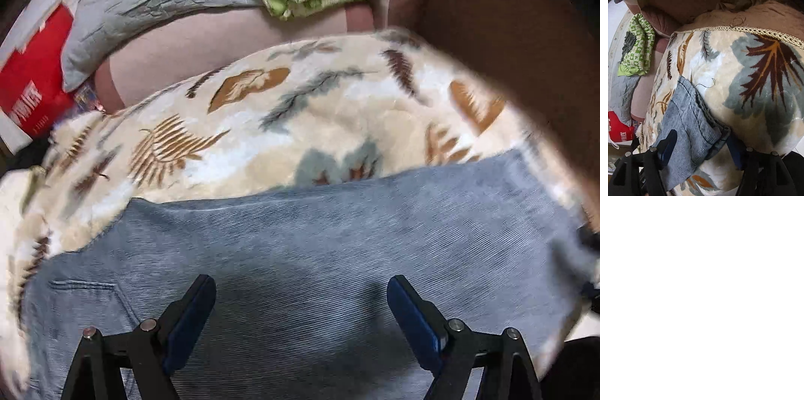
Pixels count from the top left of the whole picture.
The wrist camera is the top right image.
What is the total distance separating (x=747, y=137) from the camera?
0.293 feet

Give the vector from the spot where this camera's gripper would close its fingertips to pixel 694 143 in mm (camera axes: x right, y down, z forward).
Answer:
(-11, 24, 7)

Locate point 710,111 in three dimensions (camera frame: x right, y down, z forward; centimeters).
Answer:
(0.7, 2.0, 13.7)

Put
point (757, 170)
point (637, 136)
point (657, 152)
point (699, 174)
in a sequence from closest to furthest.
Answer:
point (757, 170) < point (657, 152) < point (699, 174) < point (637, 136)

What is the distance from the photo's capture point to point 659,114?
1.108ft

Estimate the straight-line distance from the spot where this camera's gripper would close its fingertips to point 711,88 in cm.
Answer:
6.8

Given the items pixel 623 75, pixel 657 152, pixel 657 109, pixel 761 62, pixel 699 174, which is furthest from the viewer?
pixel 623 75

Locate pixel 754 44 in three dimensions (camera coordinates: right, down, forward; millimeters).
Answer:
(66, -73, 98)

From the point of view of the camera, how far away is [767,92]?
0.084 meters

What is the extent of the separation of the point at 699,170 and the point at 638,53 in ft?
2.106

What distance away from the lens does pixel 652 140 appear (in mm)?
385

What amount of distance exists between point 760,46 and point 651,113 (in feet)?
1.810

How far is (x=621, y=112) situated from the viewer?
58.3 centimetres

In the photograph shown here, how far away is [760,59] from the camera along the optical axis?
92mm

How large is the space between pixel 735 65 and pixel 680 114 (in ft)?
0.453

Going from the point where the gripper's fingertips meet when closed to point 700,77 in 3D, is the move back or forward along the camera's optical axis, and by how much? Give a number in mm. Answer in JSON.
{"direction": "forward", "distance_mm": 49}

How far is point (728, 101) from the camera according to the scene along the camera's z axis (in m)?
0.117

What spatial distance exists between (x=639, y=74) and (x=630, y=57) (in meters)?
0.144

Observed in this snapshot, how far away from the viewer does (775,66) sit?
7.7 cm

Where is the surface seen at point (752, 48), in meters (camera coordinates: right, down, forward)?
(0.062, -0.067, 0.101)

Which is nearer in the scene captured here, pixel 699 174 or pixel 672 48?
pixel 699 174

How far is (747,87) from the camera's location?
101 mm

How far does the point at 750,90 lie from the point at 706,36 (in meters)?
0.175

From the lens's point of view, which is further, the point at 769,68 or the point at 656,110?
the point at 656,110

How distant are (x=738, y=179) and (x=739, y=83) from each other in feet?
0.409

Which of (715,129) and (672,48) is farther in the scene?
(672,48)

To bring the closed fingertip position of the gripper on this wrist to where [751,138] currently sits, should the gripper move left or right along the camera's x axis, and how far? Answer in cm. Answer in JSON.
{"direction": "right", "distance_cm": 5.8}
